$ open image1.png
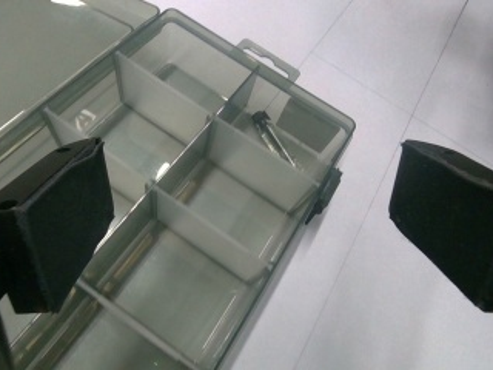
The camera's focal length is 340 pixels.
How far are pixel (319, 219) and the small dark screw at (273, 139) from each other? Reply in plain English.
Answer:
Estimated: 5.8 cm.
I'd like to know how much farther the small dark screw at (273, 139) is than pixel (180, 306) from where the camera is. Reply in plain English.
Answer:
The small dark screw at (273, 139) is 5.2 cm farther back.
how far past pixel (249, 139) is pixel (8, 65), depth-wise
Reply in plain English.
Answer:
3.0 cm more distance.
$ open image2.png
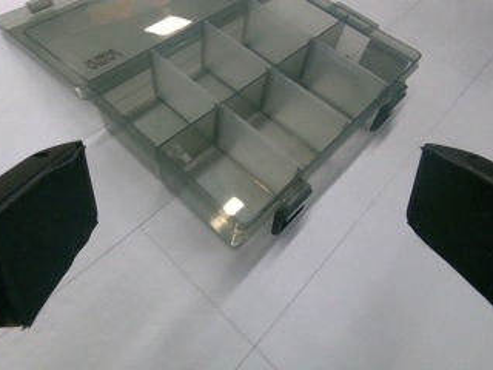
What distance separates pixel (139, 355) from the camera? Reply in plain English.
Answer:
Close to 16.2 cm.
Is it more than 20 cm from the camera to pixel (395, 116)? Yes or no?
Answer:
Yes
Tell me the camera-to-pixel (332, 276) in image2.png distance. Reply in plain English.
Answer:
Close to 19.7 cm.
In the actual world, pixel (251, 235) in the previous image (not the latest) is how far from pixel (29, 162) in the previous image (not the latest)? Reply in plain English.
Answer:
My estimate is 12.9 cm.
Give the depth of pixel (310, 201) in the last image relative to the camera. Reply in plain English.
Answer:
22.1 cm or so.
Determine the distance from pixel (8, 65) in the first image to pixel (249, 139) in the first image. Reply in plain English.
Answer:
~15.9 cm
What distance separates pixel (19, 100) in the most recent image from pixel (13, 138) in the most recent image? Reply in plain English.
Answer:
Roughly 3.5 cm.
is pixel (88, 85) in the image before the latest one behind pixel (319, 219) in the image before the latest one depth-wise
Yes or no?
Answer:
No
